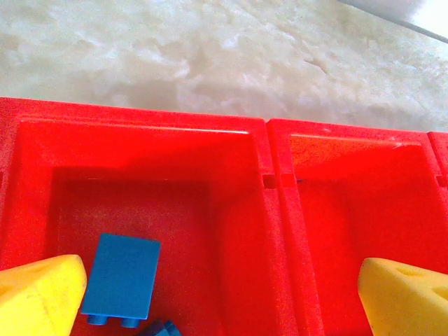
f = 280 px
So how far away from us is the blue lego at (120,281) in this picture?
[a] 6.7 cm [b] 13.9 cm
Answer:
b
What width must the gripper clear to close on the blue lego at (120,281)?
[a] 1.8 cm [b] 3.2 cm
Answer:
b
